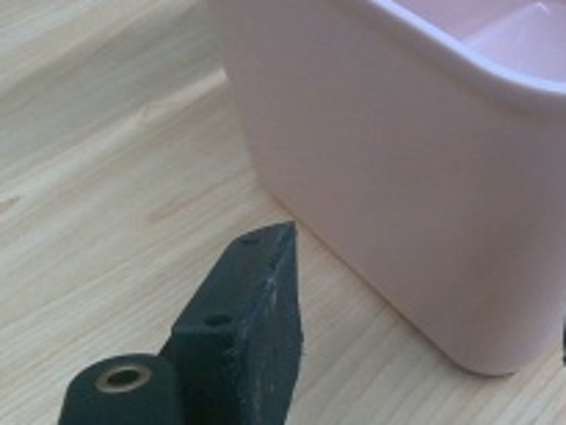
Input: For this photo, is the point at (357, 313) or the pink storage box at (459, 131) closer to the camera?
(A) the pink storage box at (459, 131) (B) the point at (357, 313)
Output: A
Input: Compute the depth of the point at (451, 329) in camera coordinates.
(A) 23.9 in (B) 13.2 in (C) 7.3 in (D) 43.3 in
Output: C
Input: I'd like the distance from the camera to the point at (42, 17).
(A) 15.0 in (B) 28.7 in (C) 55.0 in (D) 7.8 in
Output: A
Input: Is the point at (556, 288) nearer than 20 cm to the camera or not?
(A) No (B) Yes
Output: B
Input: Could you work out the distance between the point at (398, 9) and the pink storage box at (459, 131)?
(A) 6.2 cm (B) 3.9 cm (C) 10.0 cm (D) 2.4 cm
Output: D
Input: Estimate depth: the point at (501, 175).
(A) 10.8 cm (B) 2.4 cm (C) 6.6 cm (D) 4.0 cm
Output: A
